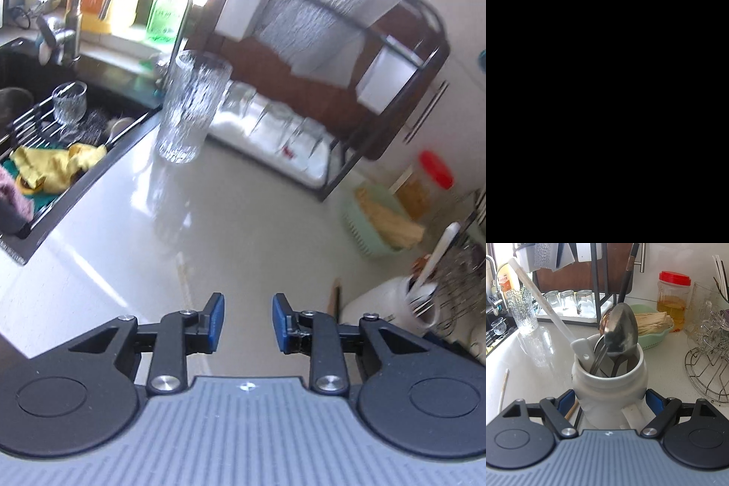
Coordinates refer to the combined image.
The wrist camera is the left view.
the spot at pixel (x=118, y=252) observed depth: 31.3 cm
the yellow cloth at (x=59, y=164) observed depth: 38.2 cm
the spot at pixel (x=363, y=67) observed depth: 31.1 cm
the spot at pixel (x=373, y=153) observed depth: 46.2 cm
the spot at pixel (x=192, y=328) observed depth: 9.8 cm
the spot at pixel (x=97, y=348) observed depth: 8.0 cm
